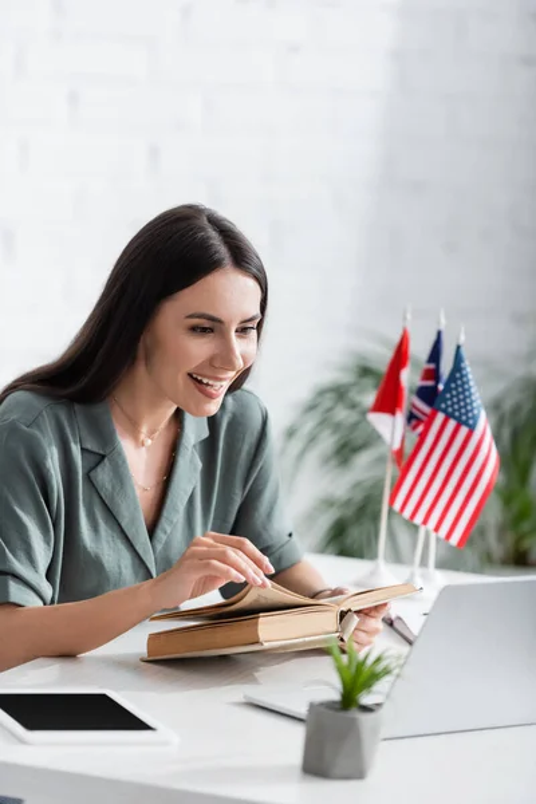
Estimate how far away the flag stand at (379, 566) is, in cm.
262.9
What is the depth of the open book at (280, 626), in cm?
209.1
